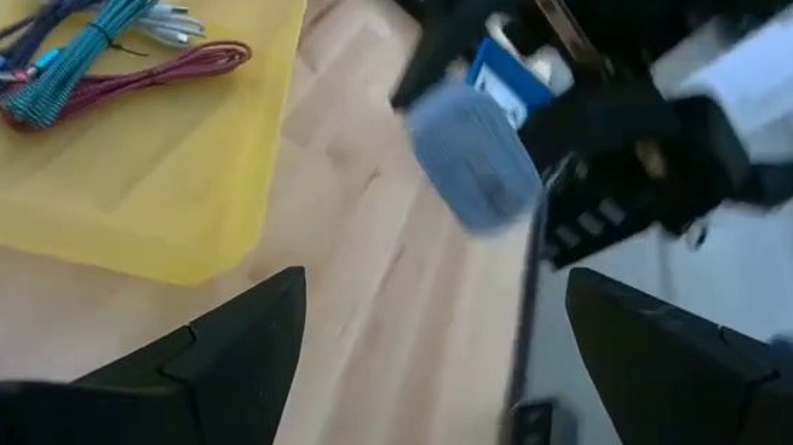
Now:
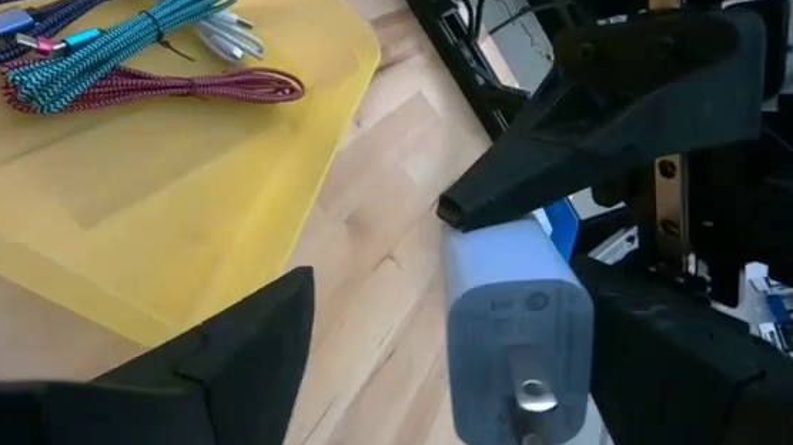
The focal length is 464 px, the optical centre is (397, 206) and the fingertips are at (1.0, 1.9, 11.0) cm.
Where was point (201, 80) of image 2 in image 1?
[159, 68]
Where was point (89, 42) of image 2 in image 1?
[53, 61]
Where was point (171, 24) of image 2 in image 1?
[116, 28]
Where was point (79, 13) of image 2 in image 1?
[38, 41]
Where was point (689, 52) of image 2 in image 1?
out of view
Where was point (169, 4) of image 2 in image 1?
[107, 12]
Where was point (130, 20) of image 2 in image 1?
[80, 34]
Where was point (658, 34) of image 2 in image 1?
out of view
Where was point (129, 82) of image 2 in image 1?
[98, 86]
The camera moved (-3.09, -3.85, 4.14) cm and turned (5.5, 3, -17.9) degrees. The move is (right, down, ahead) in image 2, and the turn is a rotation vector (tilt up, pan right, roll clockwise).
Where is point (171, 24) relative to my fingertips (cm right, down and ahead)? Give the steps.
Match in image 1: (116, 28)
Lens distortion: small, but the point shifts too little to triangulate reliably
Estimated depth ~ 26.5 cm
Right of the camera ~ -13.1 cm
Down from the camera ~ -10.5 cm
Offset = (right, down, depth) - fingertips = (-13.1, -10.5, 26.5) - (1.0, 1.9, 11.0) = (-14.1, -12.4, 15.5) cm
Between the fingers? no
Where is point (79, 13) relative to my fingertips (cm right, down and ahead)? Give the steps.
Match in image 1: (38, 41)
Lens distortion: small
With the camera's turn undone = (38, 41) rotated by (-5.5, -3, 17.9) degrees = (76, -21)
Parallax in y = -21 - 13 = -34 px
Pixels from centre = -21 - 206 = -227 px
Depth = (focal length * move down - pixels from centre * move ahead) / parallax = (464 * (-3.85) - (-227) * 4.14) / (-34) = (-1786.4 - (-939.78)) / (-34) = -846.62 / (-34) = 24.9 cm
Right of the camera ~ -17.3 cm
Down from the camera ~ -10.6 cm
Offset = (right, down, depth) - fingertips = (-17.3, -10.6, 24.9) - (1.0, 1.9, 11.0) = (-18.3, -12.5, 13.9) cm
Between the fingers? no
